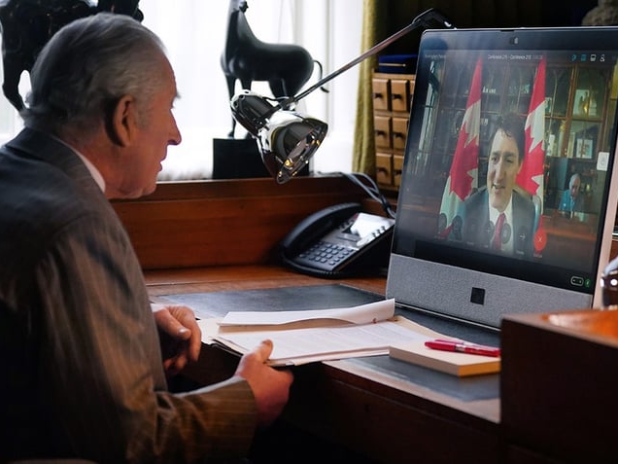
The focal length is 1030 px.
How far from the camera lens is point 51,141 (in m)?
1.37

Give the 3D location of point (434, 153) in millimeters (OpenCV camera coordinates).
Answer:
(215, -134, 1767)

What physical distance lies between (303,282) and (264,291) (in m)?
0.13

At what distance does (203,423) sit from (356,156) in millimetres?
1429

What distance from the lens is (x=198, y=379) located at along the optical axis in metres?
1.64

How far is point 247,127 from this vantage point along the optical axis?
1.91 m

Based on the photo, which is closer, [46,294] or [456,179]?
[46,294]

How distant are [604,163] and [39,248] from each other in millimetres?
798

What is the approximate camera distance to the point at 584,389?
100cm

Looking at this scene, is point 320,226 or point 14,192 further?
point 320,226

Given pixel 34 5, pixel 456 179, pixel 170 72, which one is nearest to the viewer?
pixel 170 72

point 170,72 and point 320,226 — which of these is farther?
point 320,226

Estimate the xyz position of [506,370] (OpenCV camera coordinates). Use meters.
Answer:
(0.21, 0.14, 1.09)

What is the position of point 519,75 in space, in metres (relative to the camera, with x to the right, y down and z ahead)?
(0.33, -0.24, 1.62)

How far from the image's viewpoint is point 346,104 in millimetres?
2762

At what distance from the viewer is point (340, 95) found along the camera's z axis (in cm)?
276

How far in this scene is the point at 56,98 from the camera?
1374 mm

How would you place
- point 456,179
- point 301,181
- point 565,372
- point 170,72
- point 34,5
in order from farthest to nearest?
point 301,181 → point 34,5 → point 456,179 → point 170,72 → point 565,372

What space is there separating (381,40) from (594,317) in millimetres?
1559

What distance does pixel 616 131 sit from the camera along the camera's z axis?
1.47m

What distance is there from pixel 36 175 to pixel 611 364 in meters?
0.74

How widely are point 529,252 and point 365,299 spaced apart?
1.32 feet

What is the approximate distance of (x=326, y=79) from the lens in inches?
74.9
